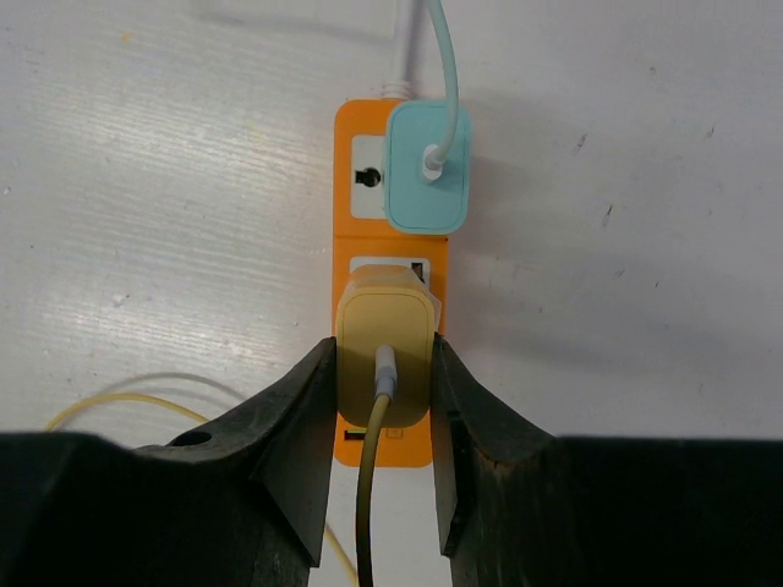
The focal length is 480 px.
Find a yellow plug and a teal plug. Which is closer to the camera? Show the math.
Yellow plug: at (384, 308), depth: about 13.4 cm
Teal plug: at (425, 198), depth: about 15.8 cm
Compare the depths: 13.4 < 15.8
Answer: yellow plug
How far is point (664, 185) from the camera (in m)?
0.231
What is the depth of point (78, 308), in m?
0.235
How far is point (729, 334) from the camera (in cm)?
24.2
